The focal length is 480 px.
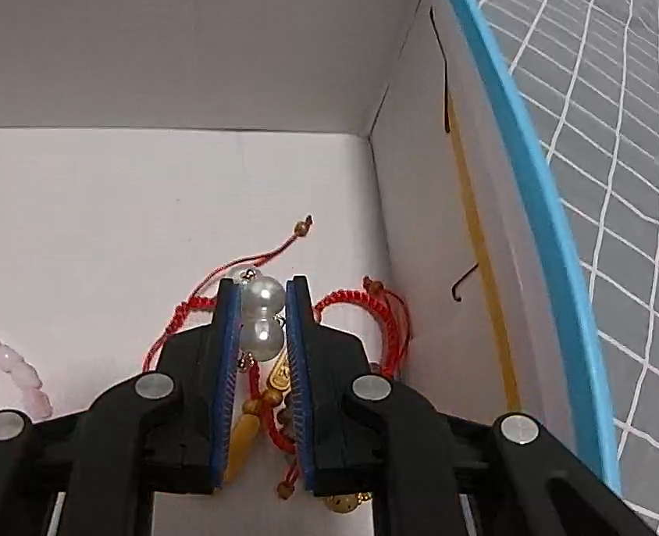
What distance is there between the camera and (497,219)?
0.13 metres

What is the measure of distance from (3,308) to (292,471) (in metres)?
0.14

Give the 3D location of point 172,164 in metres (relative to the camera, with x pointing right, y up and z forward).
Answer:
(-0.076, 0.050, 0.222)

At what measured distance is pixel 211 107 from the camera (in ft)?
0.72

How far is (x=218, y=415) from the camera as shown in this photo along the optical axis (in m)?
0.08

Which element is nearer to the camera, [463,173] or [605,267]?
[463,173]

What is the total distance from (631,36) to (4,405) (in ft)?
2.04

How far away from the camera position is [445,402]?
0.16 metres

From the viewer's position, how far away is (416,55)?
178 millimetres

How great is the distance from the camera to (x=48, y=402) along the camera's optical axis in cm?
16.7

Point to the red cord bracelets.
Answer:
(364,315)

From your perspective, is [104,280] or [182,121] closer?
[104,280]

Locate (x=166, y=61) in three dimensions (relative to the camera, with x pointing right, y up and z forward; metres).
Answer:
(-0.070, 0.089, 0.187)

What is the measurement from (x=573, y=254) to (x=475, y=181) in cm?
4.4

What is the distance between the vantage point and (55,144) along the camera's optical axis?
0.21m

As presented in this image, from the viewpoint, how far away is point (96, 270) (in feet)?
0.64

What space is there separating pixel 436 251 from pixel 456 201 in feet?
0.08

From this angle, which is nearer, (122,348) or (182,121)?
(122,348)
